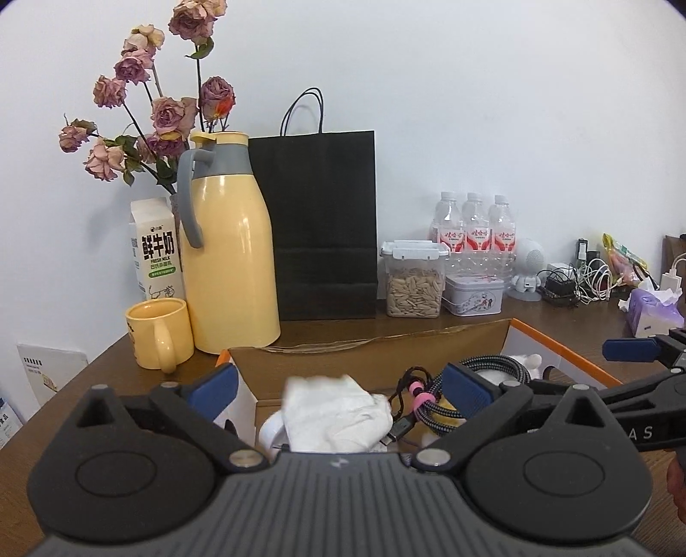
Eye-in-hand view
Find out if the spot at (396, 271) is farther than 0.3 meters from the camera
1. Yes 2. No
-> 1.
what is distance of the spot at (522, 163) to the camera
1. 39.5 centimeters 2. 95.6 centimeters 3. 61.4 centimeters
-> 3.
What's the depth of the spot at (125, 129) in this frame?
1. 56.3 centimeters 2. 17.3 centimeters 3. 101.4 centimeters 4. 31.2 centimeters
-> 1.
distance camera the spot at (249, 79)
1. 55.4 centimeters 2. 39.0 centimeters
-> 1.
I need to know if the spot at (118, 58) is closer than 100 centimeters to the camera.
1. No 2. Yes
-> 2.
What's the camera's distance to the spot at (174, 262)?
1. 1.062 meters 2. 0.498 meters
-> 2.
